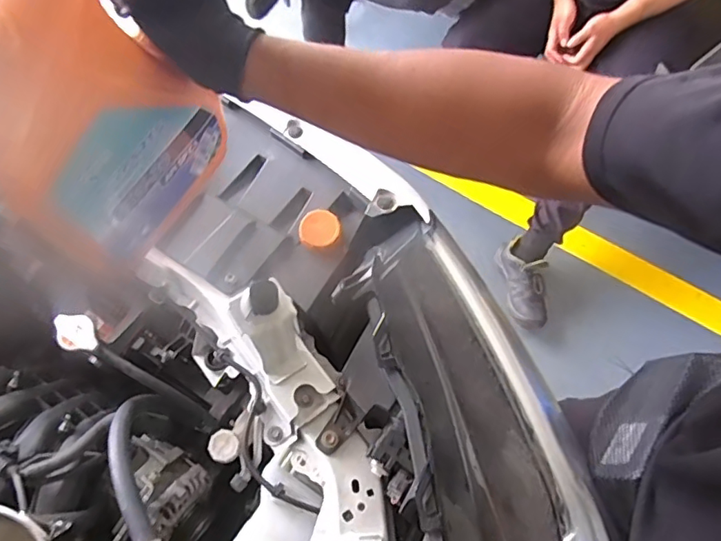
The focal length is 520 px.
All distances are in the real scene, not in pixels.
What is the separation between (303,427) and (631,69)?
1.31 meters

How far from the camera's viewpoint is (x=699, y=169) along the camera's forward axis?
0.27 metres

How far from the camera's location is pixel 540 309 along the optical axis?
1.50 meters

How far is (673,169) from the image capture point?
0.28 meters

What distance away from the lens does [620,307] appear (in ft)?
4.84

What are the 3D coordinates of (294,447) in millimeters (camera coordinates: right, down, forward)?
(-77, 206, 597)

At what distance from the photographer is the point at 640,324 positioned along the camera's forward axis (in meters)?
1.46

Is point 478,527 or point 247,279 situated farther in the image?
point 247,279

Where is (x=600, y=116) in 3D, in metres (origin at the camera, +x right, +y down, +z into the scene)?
(0.148, -0.095, 0.335)

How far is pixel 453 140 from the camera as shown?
1.269 ft

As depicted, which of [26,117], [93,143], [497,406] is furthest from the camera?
[497,406]

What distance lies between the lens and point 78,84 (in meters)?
0.34

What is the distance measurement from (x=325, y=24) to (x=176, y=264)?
1.18 metres

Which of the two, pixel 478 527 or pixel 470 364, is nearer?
pixel 478 527

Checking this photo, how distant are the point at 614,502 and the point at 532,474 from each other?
3.15 inches

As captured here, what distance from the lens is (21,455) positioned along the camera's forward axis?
620mm

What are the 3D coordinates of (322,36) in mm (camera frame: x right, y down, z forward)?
(-116, -697, 1568)

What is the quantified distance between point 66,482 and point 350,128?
0.55 meters

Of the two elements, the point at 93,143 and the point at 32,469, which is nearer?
the point at 93,143

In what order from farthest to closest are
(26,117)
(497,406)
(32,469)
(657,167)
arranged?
(32,469)
(497,406)
(26,117)
(657,167)

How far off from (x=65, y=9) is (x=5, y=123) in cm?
8.2

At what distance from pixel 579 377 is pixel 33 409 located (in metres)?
1.31

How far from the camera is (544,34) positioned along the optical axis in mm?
1393
